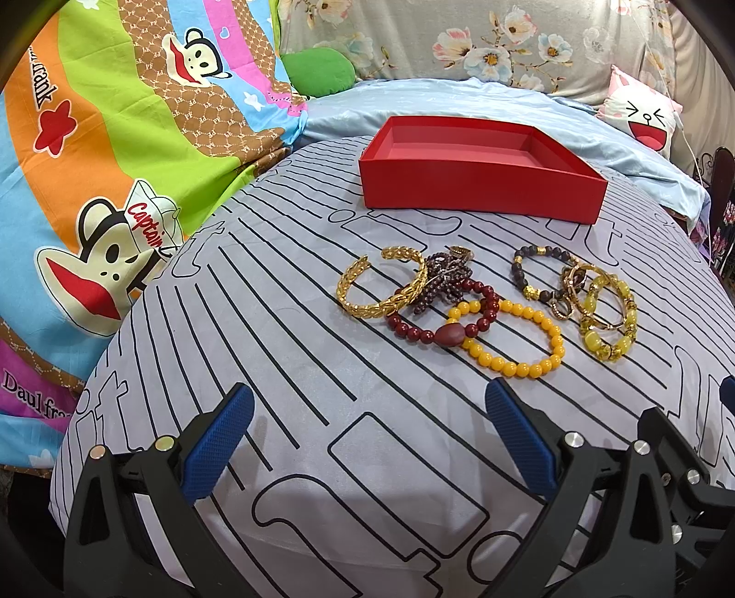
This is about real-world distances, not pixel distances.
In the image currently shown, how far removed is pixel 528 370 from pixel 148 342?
0.857 feet

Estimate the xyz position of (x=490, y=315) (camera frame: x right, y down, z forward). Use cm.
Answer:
(6.8, 0.9, 14.6)

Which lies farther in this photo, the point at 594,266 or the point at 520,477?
the point at 594,266

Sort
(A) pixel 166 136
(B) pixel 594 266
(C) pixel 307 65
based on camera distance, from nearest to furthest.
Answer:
(B) pixel 594 266 < (A) pixel 166 136 < (C) pixel 307 65

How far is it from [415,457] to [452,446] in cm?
1.7

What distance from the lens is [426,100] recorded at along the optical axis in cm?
58.5

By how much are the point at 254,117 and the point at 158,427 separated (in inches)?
22.69

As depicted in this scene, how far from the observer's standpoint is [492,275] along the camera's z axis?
0.184 metres

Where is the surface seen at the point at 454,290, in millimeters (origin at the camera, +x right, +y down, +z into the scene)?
(55, -6, 171)

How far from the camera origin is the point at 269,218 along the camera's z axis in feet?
0.908

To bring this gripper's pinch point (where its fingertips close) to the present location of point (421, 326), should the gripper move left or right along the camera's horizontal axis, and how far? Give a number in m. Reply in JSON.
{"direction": "right", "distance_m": 0.032}

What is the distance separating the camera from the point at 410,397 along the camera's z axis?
0.432 feet

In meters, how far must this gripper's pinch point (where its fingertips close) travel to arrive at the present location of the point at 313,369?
0.035

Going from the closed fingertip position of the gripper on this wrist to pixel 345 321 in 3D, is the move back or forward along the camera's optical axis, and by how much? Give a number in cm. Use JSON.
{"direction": "forward", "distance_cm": 4.0}

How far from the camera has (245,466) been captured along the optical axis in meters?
0.112

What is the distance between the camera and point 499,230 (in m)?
0.217

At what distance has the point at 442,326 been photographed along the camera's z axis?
0.480 feet

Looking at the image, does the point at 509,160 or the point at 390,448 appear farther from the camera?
the point at 509,160

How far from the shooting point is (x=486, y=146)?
38.1 cm

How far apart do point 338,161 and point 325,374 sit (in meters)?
0.336

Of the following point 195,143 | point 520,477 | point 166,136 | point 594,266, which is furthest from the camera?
point 195,143

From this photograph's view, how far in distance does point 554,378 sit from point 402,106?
2.041 feet

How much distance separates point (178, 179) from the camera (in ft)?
1.014

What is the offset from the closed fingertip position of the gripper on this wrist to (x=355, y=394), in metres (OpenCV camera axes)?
(-0.006, 0.013, 0.006)

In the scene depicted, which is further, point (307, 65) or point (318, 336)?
point (307, 65)

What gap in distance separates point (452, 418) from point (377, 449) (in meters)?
0.037

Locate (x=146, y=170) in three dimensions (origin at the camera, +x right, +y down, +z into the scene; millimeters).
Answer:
(-307, -179, 274)
